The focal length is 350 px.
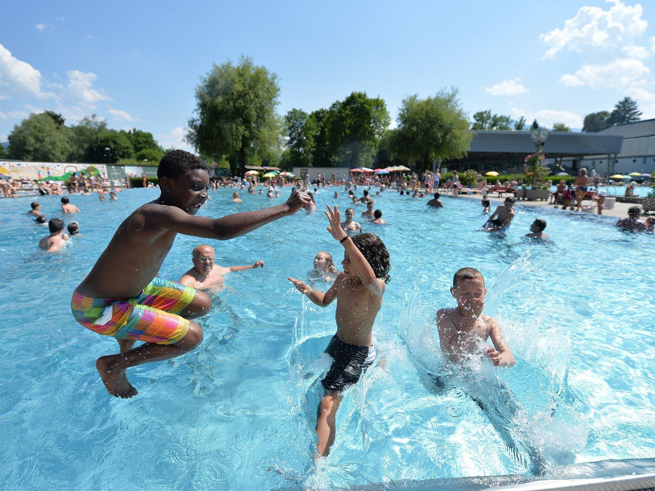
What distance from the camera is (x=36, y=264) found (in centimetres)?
767

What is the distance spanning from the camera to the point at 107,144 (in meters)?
70.6

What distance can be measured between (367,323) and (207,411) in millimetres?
1710

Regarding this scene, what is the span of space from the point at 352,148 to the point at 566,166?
34.3 metres

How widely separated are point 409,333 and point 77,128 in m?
91.4

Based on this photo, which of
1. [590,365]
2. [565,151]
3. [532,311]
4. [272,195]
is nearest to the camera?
[590,365]

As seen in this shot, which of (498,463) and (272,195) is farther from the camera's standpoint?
(272,195)

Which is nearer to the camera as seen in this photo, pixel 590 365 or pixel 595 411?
pixel 595 411

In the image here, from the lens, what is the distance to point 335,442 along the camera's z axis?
266 cm

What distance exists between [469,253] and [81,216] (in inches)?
628

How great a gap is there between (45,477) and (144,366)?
4.81 ft

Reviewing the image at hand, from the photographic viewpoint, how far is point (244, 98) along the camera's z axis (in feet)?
123

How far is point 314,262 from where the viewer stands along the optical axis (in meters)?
6.09

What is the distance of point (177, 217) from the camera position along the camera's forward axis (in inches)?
81.7

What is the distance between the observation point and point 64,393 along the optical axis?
11.1ft

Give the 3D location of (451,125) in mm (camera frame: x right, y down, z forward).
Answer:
(13237, -12766, 36750)

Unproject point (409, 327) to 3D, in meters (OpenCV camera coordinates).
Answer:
(0.98, 0.98, 4.12)

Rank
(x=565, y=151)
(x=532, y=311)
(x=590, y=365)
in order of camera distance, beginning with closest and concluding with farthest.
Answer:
(x=590, y=365), (x=532, y=311), (x=565, y=151)

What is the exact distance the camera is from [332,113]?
63.5 meters

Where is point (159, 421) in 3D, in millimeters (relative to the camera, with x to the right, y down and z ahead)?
(-1461, 1530, 2998)

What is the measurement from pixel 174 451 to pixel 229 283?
12.4ft

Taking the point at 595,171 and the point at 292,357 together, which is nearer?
the point at 292,357

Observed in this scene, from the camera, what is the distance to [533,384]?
3424 millimetres
